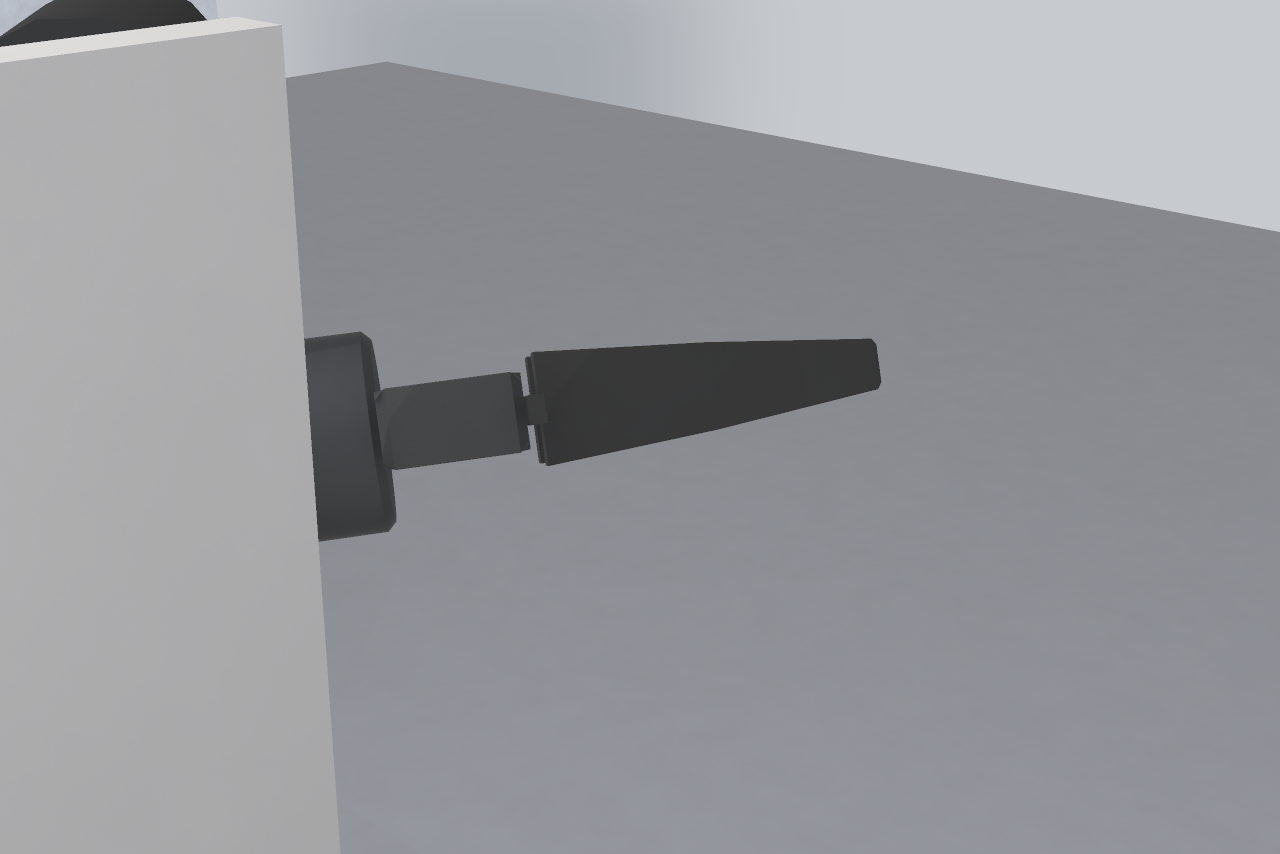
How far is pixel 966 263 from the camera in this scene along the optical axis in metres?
4.329

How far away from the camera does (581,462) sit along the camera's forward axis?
312.0 centimetres

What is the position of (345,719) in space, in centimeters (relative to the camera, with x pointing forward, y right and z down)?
(229.7, -39.9, 39.6)

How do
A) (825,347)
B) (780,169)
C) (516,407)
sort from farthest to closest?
(780,169) > (825,347) > (516,407)

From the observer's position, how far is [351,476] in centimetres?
53.7

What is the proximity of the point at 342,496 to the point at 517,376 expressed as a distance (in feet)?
0.228

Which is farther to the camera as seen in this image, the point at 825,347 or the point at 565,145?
the point at 565,145

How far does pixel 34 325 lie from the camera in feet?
1.348

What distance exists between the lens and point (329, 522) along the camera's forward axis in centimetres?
54.7

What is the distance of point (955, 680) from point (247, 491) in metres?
2.040

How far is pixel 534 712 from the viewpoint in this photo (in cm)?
231.8

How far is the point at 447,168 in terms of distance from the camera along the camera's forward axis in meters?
5.242

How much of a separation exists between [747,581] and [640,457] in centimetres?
52.5

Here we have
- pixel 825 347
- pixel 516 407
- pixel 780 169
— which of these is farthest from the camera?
pixel 780 169

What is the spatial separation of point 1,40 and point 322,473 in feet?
0.518

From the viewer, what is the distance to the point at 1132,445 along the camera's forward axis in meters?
3.215

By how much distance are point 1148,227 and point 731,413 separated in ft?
14.305

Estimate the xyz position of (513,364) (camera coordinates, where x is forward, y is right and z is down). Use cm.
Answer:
(360.5, -26.9, -13.3)

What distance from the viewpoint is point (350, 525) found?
1.805 ft

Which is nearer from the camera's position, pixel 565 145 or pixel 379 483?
pixel 379 483

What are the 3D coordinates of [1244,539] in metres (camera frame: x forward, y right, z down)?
(2.839, 1.012, 0.188)
